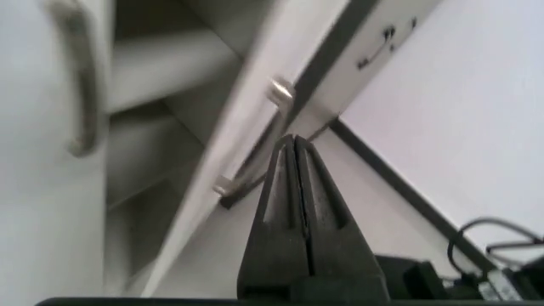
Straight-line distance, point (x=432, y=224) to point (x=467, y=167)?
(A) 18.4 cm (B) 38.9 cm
B
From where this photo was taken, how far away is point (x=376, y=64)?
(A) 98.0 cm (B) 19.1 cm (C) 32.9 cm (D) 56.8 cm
A
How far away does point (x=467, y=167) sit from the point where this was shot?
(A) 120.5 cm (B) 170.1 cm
A
